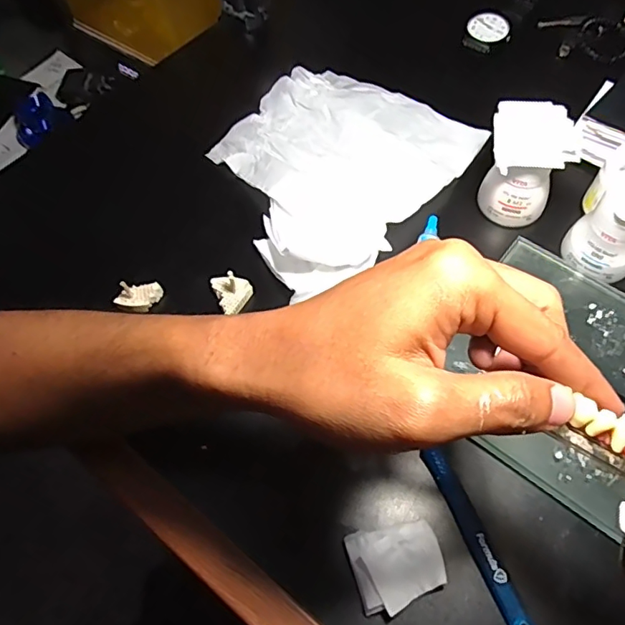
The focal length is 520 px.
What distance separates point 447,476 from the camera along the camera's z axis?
302 mm

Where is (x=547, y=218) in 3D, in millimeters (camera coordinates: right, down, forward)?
(186, -74, 401)

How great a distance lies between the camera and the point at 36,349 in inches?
9.36

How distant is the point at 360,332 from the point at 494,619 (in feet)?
0.648

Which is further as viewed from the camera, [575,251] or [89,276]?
[89,276]

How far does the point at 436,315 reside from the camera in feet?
0.561

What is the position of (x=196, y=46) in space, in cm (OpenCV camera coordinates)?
(-11.3, -26.1, 52.3)

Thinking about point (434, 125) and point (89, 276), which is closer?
point (434, 125)

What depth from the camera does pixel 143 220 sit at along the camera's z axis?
547mm

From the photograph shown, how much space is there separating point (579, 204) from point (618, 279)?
72 millimetres

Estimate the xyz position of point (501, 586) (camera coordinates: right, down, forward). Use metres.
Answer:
(0.101, 0.147, 0.267)

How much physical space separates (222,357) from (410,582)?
0.569 ft

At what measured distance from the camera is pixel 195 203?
1.888ft

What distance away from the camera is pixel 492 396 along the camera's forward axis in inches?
6.46

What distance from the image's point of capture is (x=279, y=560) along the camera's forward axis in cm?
29.6

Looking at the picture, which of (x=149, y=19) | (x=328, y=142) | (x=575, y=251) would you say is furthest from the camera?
(x=149, y=19)

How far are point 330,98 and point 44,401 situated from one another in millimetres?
335

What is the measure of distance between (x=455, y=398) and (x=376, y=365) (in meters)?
0.027

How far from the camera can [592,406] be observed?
7.25 inches

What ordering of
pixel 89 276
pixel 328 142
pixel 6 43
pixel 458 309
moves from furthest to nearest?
1. pixel 6 43
2. pixel 89 276
3. pixel 328 142
4. pixel 458 309

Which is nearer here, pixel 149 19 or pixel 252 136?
pixel 252 136

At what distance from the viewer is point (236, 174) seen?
1.396 ft

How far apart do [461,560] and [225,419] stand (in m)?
0.158
